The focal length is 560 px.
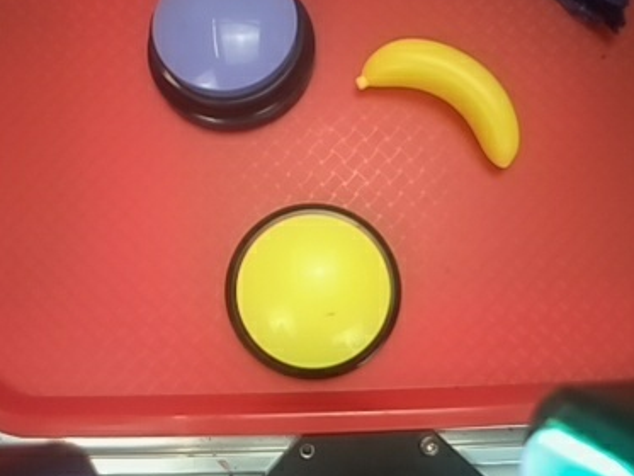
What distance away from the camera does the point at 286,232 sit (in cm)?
26.2

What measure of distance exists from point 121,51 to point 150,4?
0.031 m

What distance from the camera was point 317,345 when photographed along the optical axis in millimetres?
254

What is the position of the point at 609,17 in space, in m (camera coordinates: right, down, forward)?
(0.161, -0.122, 0.305)

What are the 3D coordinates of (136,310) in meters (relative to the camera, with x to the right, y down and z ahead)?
(-0.094, 0.037, 0.291)

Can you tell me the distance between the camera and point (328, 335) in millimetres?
254

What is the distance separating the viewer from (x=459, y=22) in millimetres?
310

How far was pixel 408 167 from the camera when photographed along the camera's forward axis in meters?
0.300

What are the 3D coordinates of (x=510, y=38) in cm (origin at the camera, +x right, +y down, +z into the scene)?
(10.6, -11.0, 30.8)

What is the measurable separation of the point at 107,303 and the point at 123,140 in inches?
3.44

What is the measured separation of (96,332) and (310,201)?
131mm

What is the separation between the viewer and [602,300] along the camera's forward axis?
0.290 meters

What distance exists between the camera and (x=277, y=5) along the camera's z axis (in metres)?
0.279

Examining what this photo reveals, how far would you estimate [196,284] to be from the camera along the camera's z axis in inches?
11.52

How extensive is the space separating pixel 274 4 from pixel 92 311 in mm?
181

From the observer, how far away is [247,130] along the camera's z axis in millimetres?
303

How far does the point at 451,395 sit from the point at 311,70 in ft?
0.605

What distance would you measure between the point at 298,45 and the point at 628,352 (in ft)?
0.768
